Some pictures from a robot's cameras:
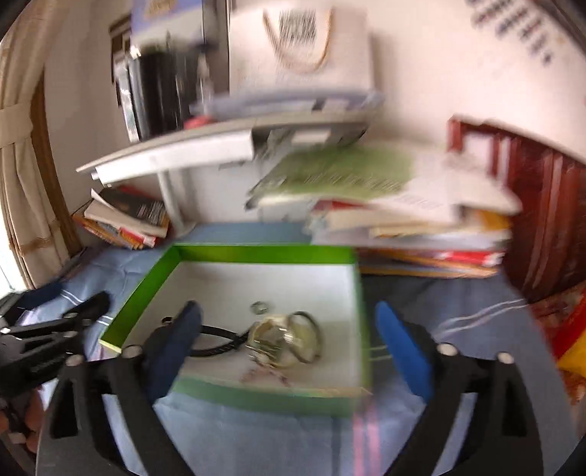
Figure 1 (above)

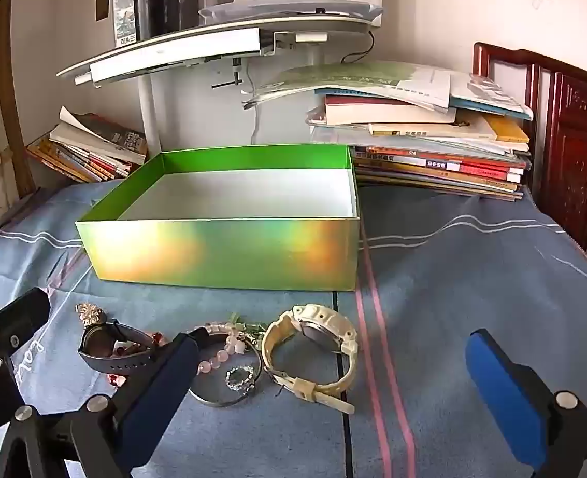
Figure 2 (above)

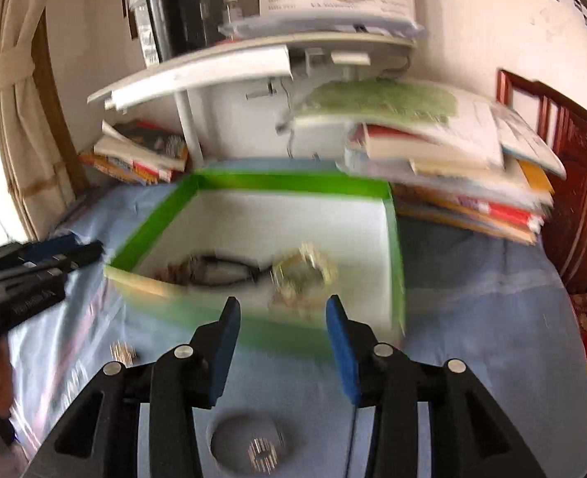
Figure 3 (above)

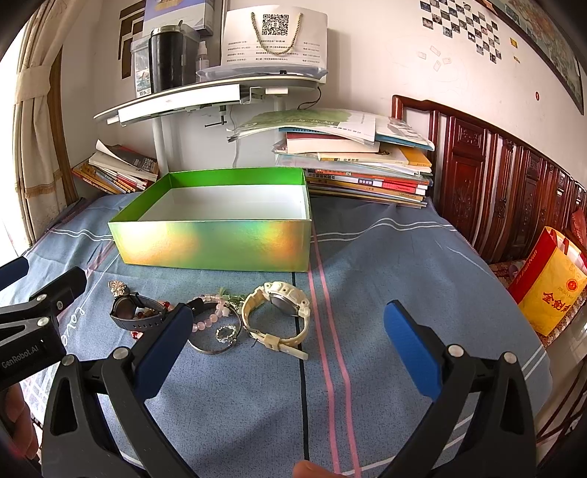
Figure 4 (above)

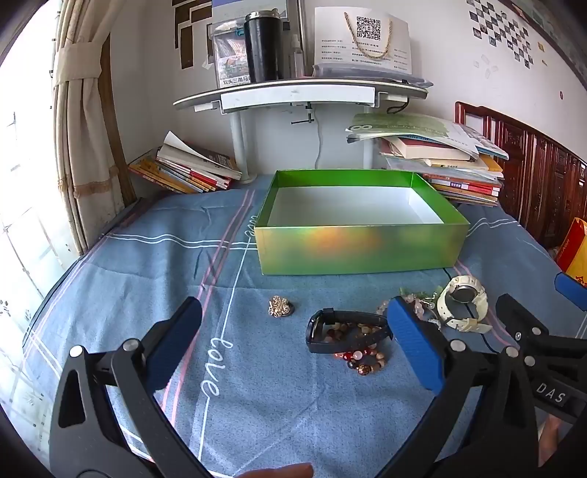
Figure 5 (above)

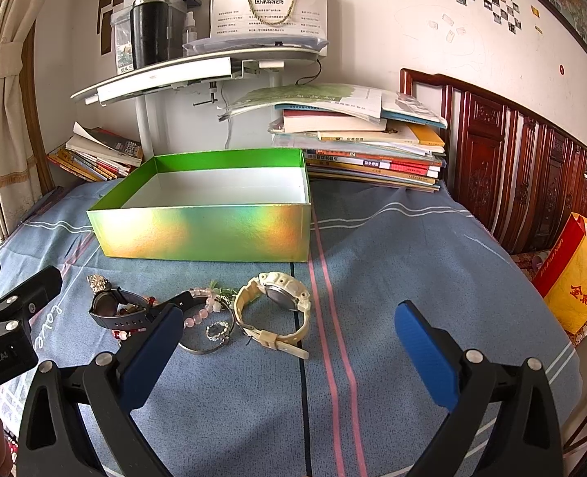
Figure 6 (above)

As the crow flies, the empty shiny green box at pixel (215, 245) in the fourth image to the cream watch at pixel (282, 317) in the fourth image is eleven centimetres.
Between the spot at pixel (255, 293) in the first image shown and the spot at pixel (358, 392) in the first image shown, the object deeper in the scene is the spot at pixel (255, 293) in the first image shown.
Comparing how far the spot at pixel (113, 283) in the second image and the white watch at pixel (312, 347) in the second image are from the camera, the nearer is the white watch at pixel (312, 347) in the second image.
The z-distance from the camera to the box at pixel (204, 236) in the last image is twenty-five centimetres.
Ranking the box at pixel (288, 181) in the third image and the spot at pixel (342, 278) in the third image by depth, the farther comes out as the box at pixel (288, 181) in the third image.
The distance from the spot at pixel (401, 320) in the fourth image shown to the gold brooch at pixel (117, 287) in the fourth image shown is thirty centimetres.
